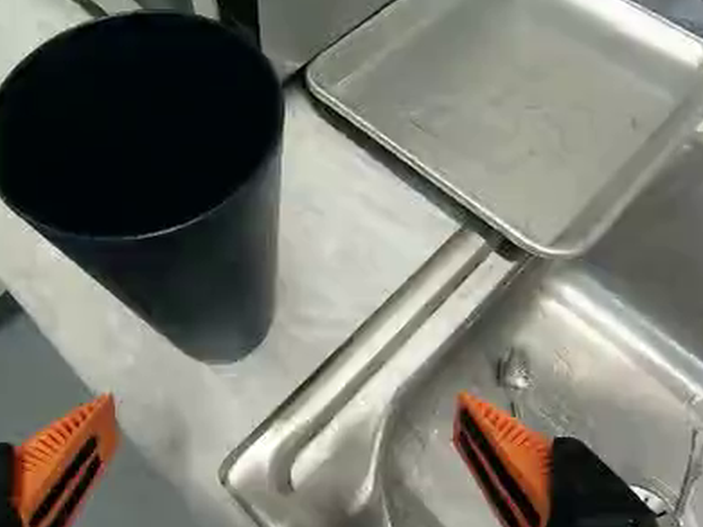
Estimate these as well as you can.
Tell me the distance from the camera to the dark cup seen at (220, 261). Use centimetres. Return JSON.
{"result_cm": 13.4}
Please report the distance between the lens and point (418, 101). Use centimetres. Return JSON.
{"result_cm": 36.2}
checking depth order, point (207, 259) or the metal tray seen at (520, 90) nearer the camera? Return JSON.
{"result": "point (207, 259)"}
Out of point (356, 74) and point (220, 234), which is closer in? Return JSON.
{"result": "point (220, 234)"}
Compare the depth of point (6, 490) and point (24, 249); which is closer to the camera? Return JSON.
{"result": "point (6, 490)"}
